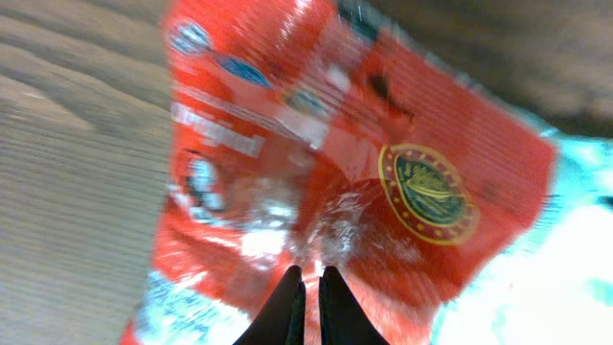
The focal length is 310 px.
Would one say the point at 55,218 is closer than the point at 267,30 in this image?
No

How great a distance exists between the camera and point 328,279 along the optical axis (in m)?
0.082

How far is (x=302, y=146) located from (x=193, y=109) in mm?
41

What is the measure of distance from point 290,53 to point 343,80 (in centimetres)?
2.0

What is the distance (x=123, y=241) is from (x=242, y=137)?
73mm

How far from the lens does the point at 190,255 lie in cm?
12.6

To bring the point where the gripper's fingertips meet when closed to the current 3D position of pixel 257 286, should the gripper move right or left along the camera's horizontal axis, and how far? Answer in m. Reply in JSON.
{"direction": "left", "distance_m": 0.020}

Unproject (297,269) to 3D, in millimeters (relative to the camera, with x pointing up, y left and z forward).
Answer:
(-28, 3, 89)

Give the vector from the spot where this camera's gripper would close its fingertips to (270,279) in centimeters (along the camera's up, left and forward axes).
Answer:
(-0.8, 1.4, 2.7)

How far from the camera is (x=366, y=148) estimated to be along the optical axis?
10.9cm

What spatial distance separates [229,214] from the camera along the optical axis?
4.71 inches

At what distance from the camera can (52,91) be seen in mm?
116

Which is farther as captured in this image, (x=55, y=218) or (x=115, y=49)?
(x=55, y=218)

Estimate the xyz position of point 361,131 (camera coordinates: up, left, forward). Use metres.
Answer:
(0.014, -0.018, 0.108)

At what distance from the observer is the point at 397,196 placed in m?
0.112

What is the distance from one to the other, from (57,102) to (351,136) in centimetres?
11.2

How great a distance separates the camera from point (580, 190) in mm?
105

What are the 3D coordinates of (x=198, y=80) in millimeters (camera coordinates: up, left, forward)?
(32, 39, 109)

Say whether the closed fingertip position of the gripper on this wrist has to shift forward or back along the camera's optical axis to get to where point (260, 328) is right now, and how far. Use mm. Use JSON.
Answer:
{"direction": "back", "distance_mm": 36}

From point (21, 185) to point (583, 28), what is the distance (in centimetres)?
21.2

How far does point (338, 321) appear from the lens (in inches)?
2.44

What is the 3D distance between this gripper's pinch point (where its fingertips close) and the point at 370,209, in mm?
36

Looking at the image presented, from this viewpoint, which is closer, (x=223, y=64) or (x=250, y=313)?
(x=223, y=64)

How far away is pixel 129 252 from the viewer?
134mm
